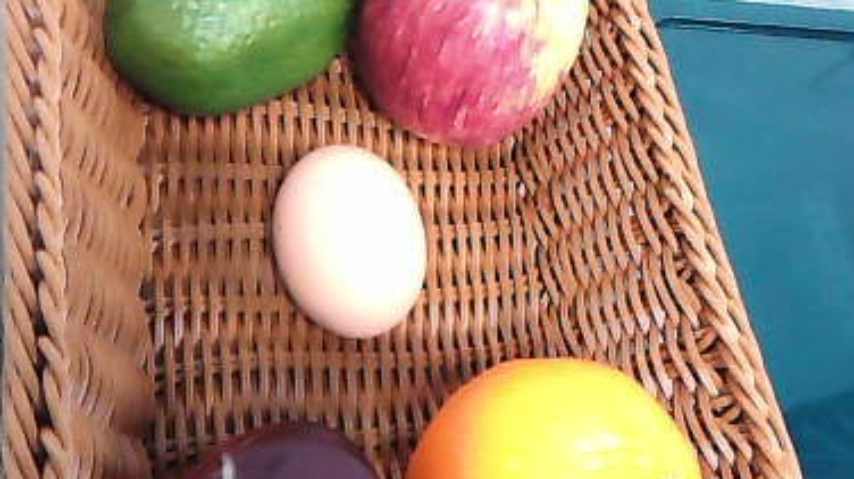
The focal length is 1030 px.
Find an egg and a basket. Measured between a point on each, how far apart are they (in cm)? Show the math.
Egg: at (353, 241), depth ≈ 29.0 cm
Basket: at (73, 293), depth ≈ 24.4 cm
Difference in the image plane ≈ 6.3 cm
Depth difference = 29.0 - 24.4 = 4.6 cm
Total distance = √(difference in the image plane² + depth difference²) = √(6.3² + 4.6²) = 7.8 cm
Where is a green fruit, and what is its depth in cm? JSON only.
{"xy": [232, 5], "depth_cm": 29.4}
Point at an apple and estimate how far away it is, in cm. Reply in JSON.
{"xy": [473, 14], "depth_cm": 30.3}
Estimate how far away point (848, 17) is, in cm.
47.5
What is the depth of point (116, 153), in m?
0.30
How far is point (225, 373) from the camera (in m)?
0.30
